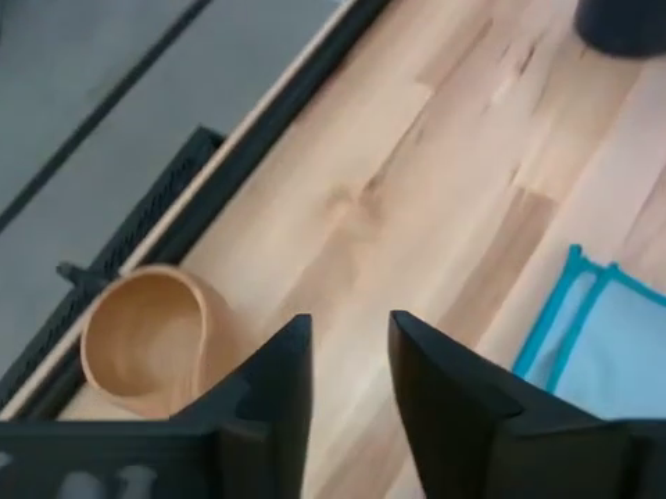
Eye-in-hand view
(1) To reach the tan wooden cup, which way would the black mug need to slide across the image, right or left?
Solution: Left
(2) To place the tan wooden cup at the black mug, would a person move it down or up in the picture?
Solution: Up
